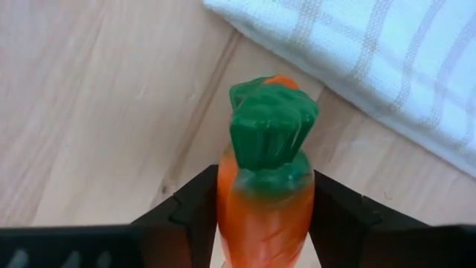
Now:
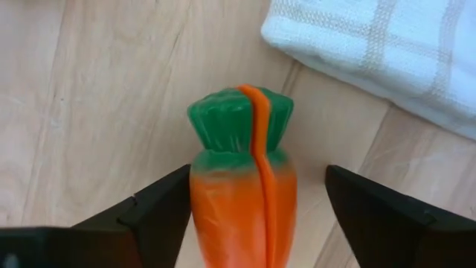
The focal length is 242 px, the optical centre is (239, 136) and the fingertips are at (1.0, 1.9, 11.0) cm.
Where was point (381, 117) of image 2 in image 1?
[317, 96]
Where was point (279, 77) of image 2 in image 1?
[218, 43]
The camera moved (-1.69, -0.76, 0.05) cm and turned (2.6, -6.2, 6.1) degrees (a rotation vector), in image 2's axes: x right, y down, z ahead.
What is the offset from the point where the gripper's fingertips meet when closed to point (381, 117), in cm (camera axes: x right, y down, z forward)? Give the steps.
Match in image 1: (317, 96)
Lens distortion: small
With the camera's turn undone = (317, 96) rotated by (-2.6, 6.2, -6.1) degrees = (342, 96)
Disparity in x = 342 - 381 = -39 px
Pixels from centre = 342 - 239 = 103 px
Depth = (focal length * move right - pixels from centre * move ahead) / disparity = (242 * (-1.69) - 103 * 0.05) / (-39) = (-408.98 - 5.15) / (-39) = -414.13 / (-39) = 10.6 cm
Right of the camera = (x - centre x) * depth / focal length = (381 - 239) * 10.6 / 242 = 6.2 cm
Down from the camera = (y - centre y) * depth / focal length = (117 - 136) * 10.6 / 242 = -0.8 cm
Offset = (right, down, depth) - fingertips = (6.2, -0.8, 10.6) - (1.0, 1.9, 11.0) = (5.2, -2.7, -0.4) cm
Would closing now pinch that exact spot? no
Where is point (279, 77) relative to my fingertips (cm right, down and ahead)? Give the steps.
Match in image 1: (218, 43)
Lens distortion: small
With the camera's turn undone = (218, 43) rotated by (-2.6, 6.2, -6.1) degrees = (235, 57)
Disparity in x = 235 - 279 = -44 px
Pixels from centre = 235 - 239 = -4 px
Depth = (focal length * move right - pixels from centre * move ahead) / disparity = (242 * (-1.69) - (-4) * 0.05) / (-44) = (-408.98 - (-0.2)) / (-44) = -408.78 / (-44) = 9.3 cm
Right of the camera = (x - centre x) * depth / focal length = (279 - 239) * 9.3 / 242 = 1.5 cm
Down from the camera = (y - centre y) * depth / focal length = (77 - 136) * 9.3 / 242 = -2.3 cm
Offset = (right, down, depth) - fingertips = (1.5, -2.3, 9.3) - (1.0, 1.9, 11.0) = (0.5, -4.2, -1.7) cm
Would closing now pinch that exact spot? no
